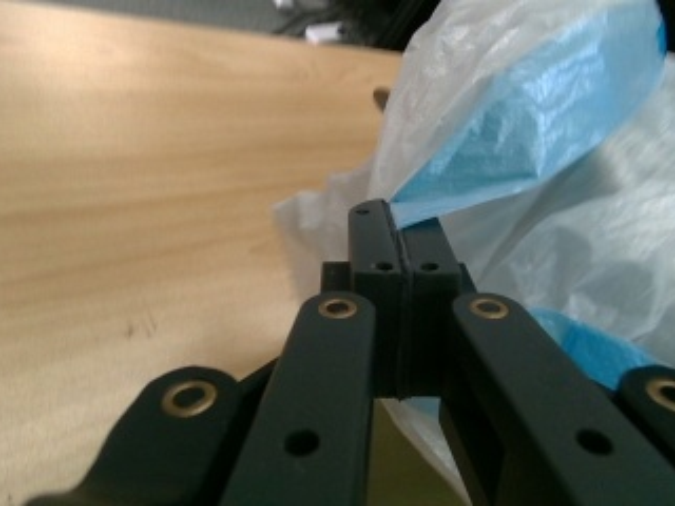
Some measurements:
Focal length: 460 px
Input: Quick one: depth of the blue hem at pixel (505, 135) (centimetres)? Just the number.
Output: 13.0
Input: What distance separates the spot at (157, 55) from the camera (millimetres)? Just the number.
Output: 338
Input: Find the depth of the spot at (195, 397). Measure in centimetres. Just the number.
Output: 6.4
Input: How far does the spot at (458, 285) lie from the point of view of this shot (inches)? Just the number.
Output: 3.5
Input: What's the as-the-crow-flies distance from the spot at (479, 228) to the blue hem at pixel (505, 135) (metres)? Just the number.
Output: 0.033
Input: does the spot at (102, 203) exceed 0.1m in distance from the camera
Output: yes
